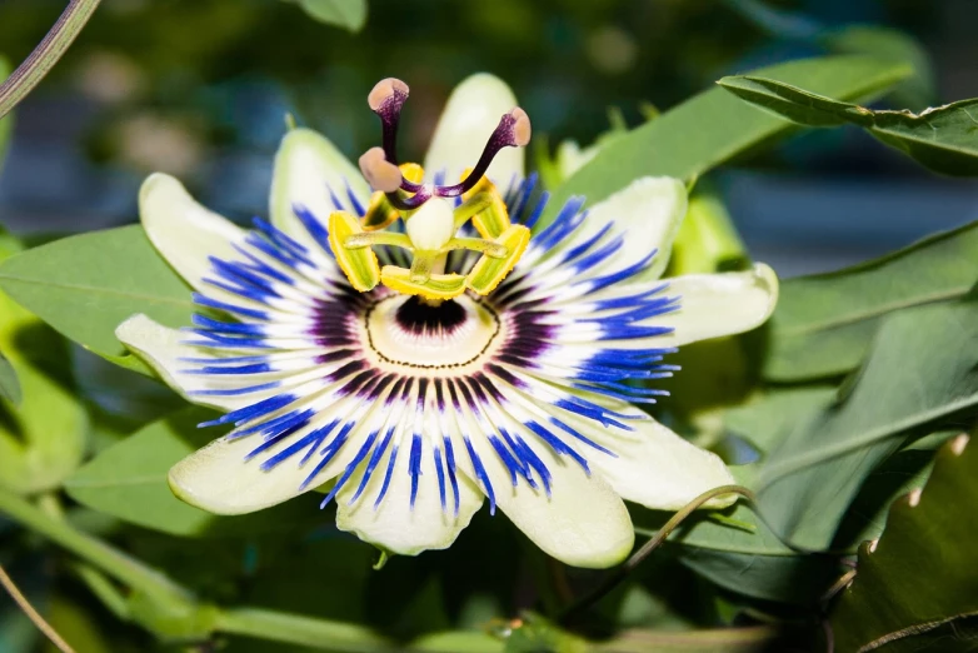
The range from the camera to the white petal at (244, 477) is 19.5 cm.
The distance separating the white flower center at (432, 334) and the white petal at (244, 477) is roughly 4.3 cm.
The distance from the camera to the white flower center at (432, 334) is 22.9 cm.
